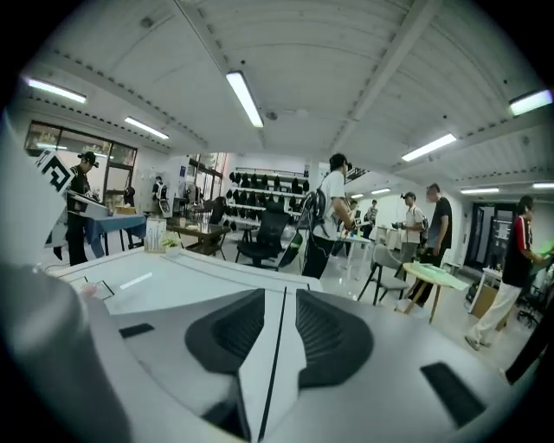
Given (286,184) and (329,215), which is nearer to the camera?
(329,215)

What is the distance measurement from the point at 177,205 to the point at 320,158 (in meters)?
5.782

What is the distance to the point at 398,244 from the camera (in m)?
3.794

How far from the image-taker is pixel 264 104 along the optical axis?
72.23 inches

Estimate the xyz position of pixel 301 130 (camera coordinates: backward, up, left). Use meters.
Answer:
(-2.581, 2.175, -0.503)

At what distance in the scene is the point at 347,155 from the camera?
323.6cm

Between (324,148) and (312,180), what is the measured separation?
981 mm

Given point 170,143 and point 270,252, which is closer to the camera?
point 270,252

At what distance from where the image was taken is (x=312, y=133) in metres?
2.640

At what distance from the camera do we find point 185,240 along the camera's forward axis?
2.854 meters

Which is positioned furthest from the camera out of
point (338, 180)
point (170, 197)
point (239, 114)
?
point (170, 197)

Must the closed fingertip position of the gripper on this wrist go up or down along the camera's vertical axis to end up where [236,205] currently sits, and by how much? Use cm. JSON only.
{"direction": "up", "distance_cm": 54.6}

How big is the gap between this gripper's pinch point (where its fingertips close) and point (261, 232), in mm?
2054

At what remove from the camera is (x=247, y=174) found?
3.044 metres

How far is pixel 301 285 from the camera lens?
1.393 feet

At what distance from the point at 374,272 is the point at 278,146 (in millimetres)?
3783

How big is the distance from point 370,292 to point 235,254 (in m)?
2.558

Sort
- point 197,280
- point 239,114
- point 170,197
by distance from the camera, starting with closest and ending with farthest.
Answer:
point 197,280 → point 239,114 → point 170,197

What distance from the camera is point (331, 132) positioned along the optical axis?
2438 mm

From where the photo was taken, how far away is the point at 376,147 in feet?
8.047

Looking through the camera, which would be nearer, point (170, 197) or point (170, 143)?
point (170, 143)

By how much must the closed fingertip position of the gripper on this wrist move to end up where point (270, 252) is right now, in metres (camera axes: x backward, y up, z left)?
(-1.687, -0.328, 0.121)

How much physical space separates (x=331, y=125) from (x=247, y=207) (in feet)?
8.641

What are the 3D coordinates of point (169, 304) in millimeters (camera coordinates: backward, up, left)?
(-222, -186, 259)

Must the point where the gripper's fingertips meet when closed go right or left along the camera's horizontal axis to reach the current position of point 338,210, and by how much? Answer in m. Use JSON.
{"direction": "right", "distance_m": 0.502}

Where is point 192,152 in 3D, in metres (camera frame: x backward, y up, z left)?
(-3.670, 2.500, 3.003)

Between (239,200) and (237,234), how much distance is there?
37.06 inches
